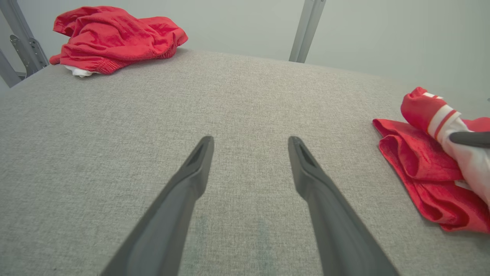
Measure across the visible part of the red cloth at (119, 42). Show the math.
Physical span: about 21.5 cm
Edges: (53, 29), (174, 53)
Span in the image = sqrt((174 - 53)^2 + (53 - 29)^2) = 123 px
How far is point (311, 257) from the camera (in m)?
0.142
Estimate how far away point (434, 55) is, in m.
0.711
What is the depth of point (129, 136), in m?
0.193
